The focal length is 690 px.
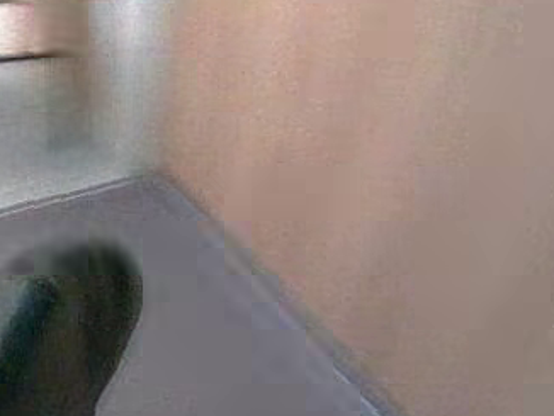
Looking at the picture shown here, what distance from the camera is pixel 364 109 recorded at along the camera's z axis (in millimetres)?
886

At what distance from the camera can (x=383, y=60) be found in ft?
2.78

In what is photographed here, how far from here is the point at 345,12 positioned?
0.87m

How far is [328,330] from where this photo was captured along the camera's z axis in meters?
1.06

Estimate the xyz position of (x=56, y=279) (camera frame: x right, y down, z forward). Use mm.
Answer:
(-24, 8, 77)

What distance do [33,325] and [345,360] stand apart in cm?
99.4

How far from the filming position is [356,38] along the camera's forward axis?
34.21 inches

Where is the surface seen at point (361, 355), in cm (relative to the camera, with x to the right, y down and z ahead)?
(12.7, 22.3, 102.3)

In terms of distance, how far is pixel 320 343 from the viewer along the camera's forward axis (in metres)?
1.05

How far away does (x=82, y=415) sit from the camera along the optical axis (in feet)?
0.27

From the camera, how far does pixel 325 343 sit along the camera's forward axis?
1.05 meters

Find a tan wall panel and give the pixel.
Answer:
(440, 179)
